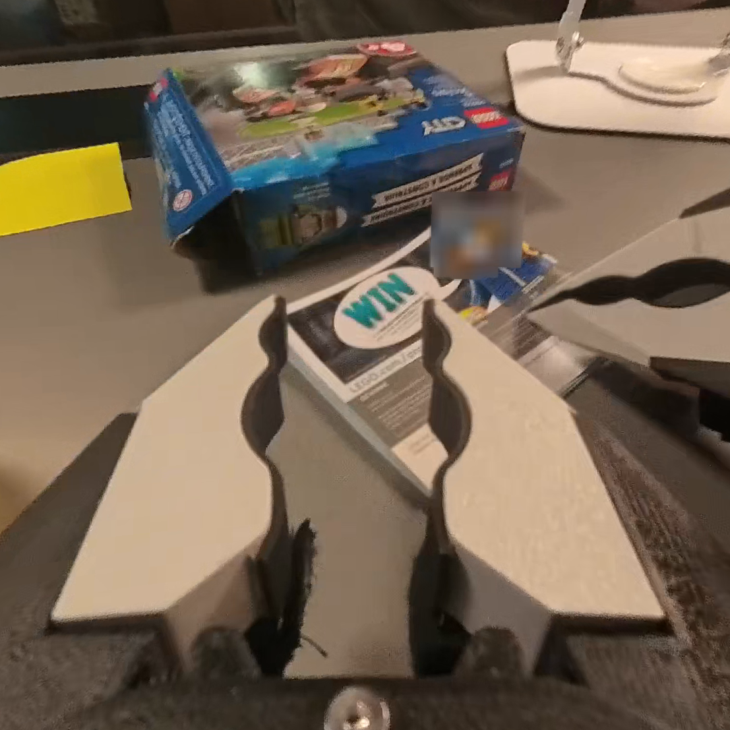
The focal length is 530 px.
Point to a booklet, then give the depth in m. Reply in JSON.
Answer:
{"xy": [366, 363], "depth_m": 0.219}

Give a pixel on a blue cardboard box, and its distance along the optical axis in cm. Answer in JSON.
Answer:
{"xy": [332, 164], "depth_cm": 24.7}

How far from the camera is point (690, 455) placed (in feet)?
0.654

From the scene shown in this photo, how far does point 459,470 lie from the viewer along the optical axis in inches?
3.26

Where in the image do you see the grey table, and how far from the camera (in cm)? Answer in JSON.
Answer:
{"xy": [4, 342], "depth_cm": 23.2}

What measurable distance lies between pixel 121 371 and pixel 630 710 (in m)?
0.214

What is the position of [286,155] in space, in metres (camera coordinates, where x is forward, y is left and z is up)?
(0.249, 0.037, 0.100)

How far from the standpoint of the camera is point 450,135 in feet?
0.880

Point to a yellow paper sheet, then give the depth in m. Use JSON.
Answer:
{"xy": [51, 192], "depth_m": 0.306}

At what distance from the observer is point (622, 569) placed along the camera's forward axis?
0.069 meters

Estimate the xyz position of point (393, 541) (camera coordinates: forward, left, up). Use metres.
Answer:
(0.177, -0.009, -0.058)

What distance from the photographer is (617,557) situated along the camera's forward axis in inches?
2.77

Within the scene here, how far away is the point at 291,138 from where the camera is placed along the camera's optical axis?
25.9 cm

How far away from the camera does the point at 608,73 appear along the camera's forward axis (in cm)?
41.4

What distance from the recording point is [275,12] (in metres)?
2.456

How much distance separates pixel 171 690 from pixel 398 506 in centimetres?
13.6
